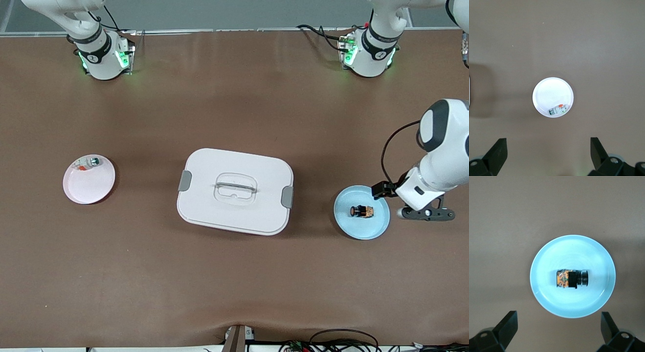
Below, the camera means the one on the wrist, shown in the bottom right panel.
Input: Is the robot's tool lined up with the plate @ x=559, y=250, allowing 5 cm of error? Return a boolean.
Output: False
Input: Is the gripper lined up with the switch @ x=572, y=279 to within 1.9 cm? Return a boolean.
Output: False
Input: please estimate depth for the plate @ x=559, y=250
I need it in centimetres. A rough figure will do.
Output: Around 31 cm
Input: After a 30 cm push forward along its pointing axis, is the end effector still shy of the switch @ x=572, y=279? Return a boolean.
Output: False
